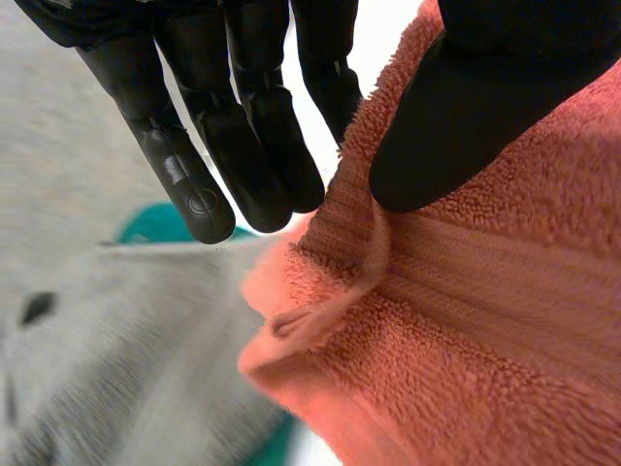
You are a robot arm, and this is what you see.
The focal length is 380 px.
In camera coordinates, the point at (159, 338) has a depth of 18.9 cm.
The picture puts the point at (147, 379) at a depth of 17.8 cm.
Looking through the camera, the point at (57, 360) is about 19.9 cm away.
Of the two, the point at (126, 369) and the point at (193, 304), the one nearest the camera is the point at (126, 369).
